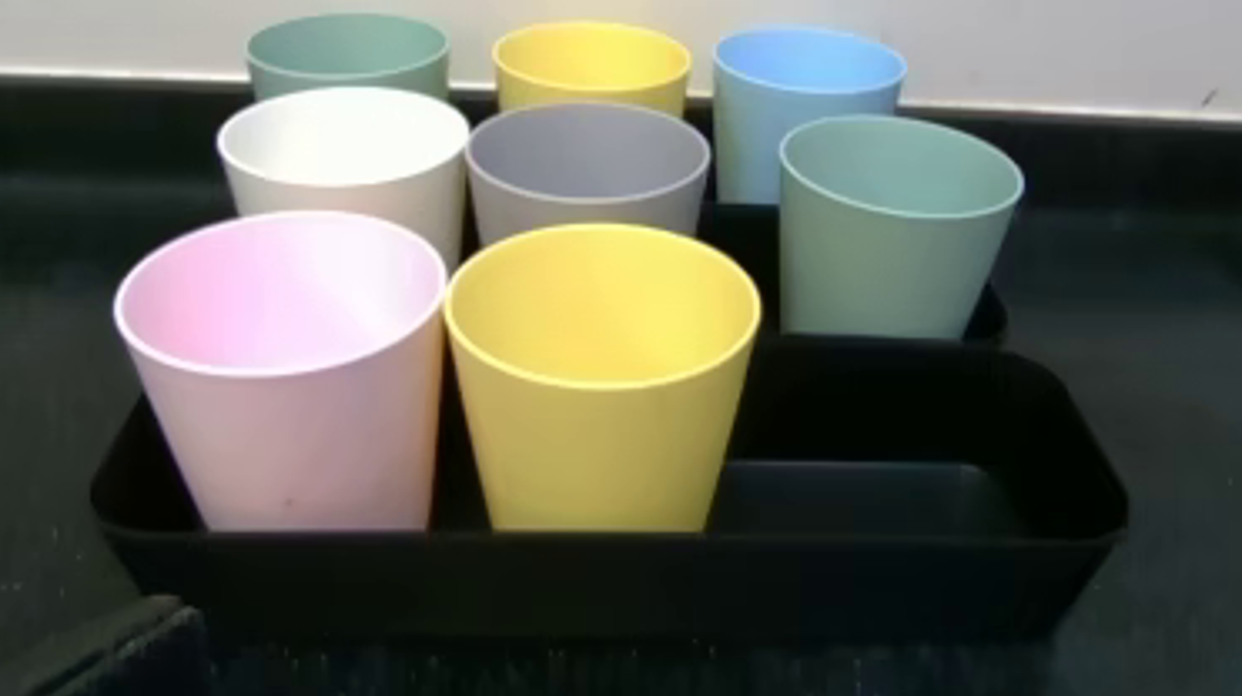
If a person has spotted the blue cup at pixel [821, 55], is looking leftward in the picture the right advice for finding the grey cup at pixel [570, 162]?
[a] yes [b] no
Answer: a
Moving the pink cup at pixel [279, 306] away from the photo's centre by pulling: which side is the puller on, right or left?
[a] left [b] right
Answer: a
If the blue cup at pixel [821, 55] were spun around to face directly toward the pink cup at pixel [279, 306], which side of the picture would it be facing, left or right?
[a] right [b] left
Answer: b
